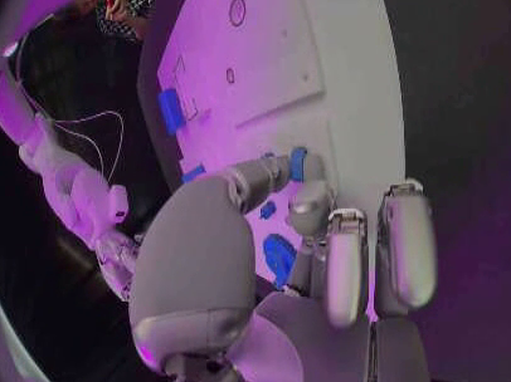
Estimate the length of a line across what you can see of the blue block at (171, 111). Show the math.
True size: about 6.0 cm
Edge pixels: (165, 89), (177, 128)
Size in pixels = sqrt((177 - 165)^2 + (128 - 89)^2) = 41 px
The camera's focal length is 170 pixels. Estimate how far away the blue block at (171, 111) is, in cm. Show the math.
Depth = focal length * true size / size in pixels = 170 * 6.0 / 41 = 24.9 cm
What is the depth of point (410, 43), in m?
0.066
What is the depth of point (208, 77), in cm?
17.2
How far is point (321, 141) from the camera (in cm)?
12.3
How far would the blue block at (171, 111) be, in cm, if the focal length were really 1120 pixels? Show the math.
Depth = focal length * true size / size in pixels = 1120 * 6.0 / 41 = 163.9 cm
